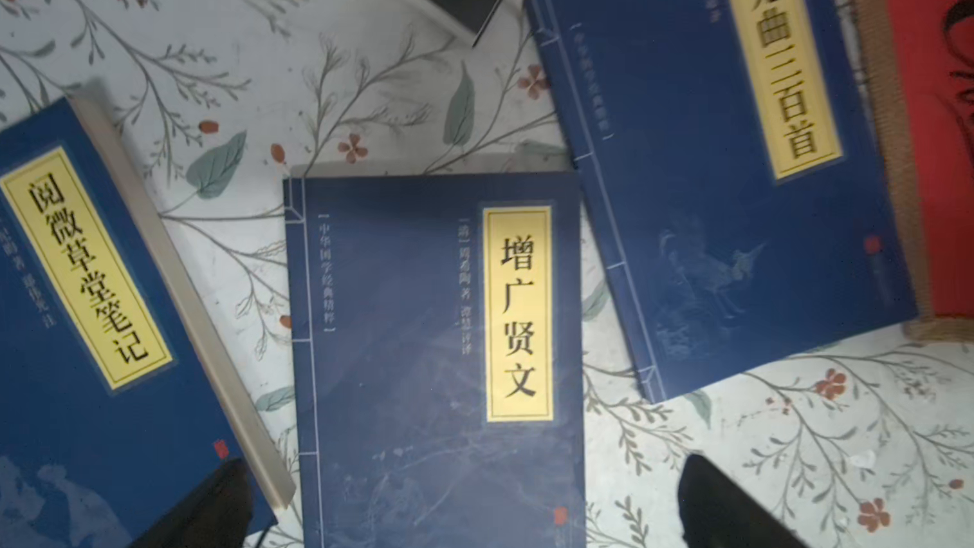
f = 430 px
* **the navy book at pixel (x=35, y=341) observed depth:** 180 mm
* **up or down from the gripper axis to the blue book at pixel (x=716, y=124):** up
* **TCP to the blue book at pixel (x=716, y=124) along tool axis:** 131 mm
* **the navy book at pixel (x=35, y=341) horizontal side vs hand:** left
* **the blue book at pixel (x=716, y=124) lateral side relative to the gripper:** right
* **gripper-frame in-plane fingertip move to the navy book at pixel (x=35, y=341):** 178 mm left; 31 mm down
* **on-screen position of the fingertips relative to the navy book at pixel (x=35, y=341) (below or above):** below
